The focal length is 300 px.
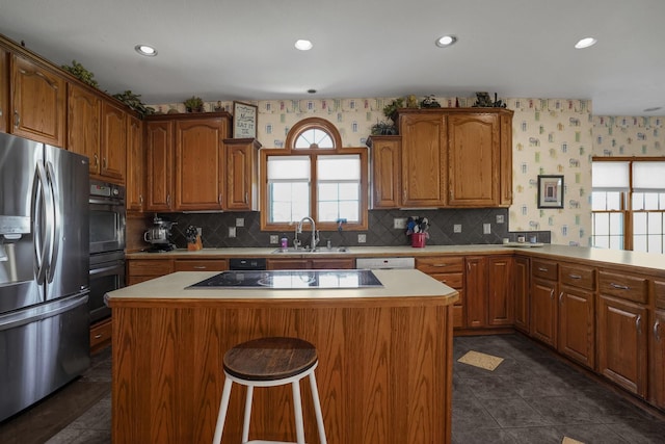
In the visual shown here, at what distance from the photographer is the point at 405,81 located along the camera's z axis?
322 cm

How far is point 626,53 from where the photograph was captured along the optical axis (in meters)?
2.71

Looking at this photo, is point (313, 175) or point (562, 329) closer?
point (562, 329)

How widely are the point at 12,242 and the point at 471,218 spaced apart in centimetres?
410

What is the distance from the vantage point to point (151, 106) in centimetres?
372

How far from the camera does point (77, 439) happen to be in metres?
1.65

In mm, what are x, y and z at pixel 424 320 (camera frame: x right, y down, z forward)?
(418, 448, 1357)

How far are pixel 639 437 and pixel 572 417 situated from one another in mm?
290

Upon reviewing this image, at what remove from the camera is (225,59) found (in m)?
2.75

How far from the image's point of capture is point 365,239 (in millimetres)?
3686

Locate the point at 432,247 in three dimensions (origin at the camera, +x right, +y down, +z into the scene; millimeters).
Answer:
(1132, 293, 3375)

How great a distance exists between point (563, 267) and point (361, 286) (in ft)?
6.84

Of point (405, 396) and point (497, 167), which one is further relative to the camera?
point (497, 167)

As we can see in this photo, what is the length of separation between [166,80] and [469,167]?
11.1ft

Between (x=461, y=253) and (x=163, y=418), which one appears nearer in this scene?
(x=163, y=418)

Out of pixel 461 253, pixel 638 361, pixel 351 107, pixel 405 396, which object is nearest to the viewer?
pixel 405 396

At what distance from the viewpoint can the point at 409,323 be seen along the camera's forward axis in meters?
1.36

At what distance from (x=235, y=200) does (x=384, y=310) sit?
2.52 metres

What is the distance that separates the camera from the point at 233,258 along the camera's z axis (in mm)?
3107

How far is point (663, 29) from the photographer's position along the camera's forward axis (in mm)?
2361

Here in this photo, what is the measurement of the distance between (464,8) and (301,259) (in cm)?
246

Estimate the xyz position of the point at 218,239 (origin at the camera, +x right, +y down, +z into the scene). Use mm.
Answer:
(-1421, 221, 3732)

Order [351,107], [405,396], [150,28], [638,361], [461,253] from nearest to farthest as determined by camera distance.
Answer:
[405,396] → [638,361] → [150,28] → [461,253] → [351,107]
